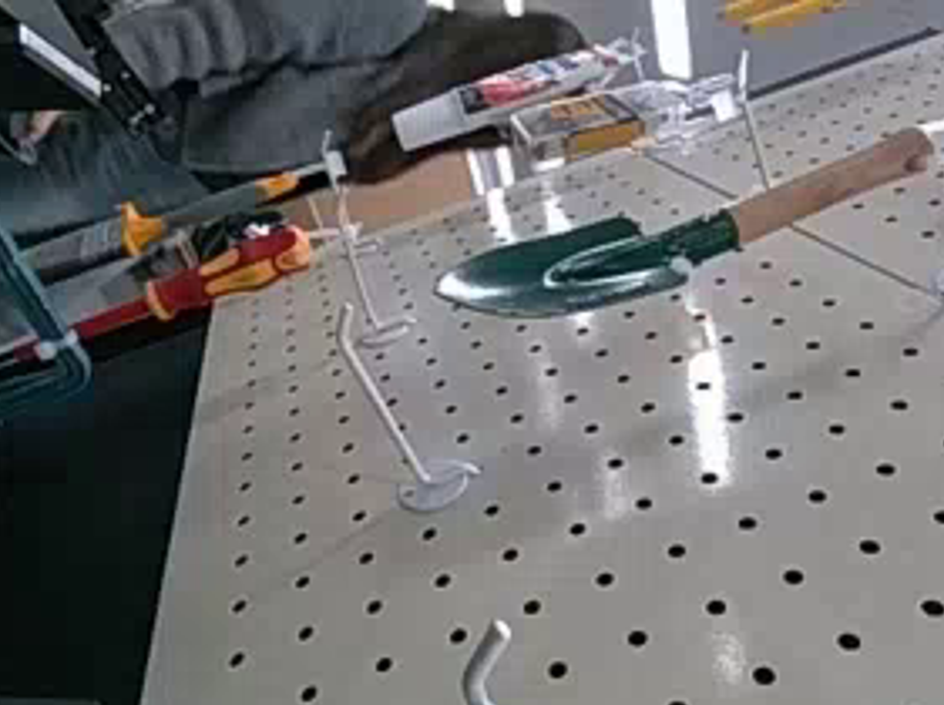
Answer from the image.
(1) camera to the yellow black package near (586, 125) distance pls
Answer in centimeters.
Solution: approximately 42.7 cm
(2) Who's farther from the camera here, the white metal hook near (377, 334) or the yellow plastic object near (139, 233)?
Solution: the yellow plastic object
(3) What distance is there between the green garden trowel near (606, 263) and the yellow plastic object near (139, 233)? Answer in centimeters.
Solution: approximately 43.6 cm
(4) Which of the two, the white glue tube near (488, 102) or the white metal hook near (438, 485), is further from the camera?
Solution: the white glue tube
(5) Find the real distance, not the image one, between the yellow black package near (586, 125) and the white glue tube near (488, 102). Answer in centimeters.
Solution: approximately 17.6 cm
